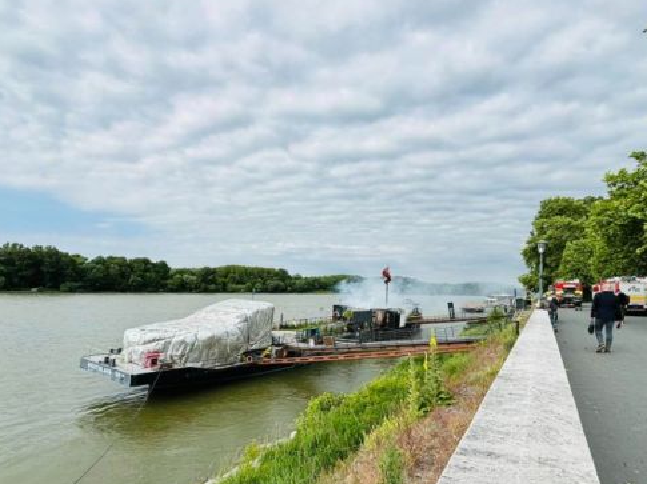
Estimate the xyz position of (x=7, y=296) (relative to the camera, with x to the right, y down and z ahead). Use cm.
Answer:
(-5240, 926, 7081)

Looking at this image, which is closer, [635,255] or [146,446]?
[146,446]

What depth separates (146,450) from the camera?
11659mm

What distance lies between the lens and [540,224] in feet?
200

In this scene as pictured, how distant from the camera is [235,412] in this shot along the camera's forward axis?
50.7 feet

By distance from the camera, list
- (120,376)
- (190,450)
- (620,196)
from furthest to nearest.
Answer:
(620,196), (120,376), (190,450)

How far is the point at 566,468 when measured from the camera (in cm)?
288

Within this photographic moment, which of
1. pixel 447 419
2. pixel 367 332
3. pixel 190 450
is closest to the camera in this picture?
pixel 447 419

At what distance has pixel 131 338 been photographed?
1765 centimetres

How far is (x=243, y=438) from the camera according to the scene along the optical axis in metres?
12.6

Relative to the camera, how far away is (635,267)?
22.9 meters

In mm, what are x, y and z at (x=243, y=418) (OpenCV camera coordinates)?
(-2822, 6224, 14769)

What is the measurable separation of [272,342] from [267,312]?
73.3 inches

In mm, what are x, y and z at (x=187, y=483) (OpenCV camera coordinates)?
(-3032, 5389, 9249)

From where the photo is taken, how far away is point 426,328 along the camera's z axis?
42388mm

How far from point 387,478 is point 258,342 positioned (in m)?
19.0

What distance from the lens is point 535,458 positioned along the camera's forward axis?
10.00 ft

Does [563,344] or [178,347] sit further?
[178,347]

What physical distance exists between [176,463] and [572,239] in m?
57.0

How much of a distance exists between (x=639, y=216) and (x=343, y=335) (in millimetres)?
18411

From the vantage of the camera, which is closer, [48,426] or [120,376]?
[48,426]

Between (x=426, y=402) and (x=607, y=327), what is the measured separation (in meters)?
7.68

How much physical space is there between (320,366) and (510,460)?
76.9 ft
